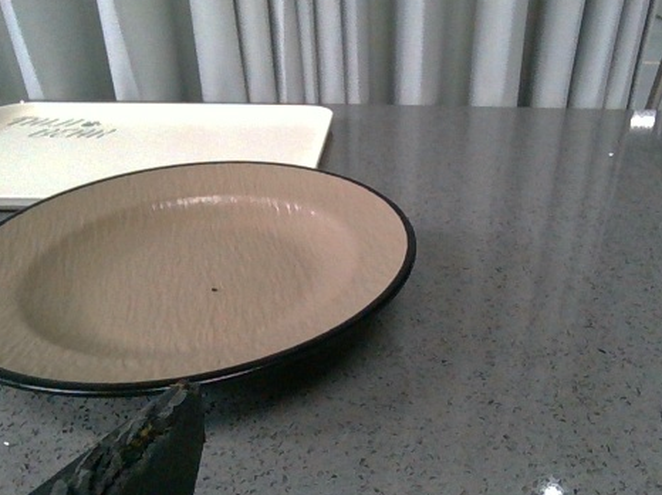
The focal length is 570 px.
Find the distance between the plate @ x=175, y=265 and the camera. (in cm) Approximately 32.3 cm.
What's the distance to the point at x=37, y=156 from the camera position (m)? Approximately 0.559 m.
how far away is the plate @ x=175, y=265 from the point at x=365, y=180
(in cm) Approximately 21.3 cm.
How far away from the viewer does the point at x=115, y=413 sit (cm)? Approximately 24.9 cm.
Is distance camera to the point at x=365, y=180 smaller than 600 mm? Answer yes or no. Yes.
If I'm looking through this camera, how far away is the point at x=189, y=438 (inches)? Approximately 3.7 in.
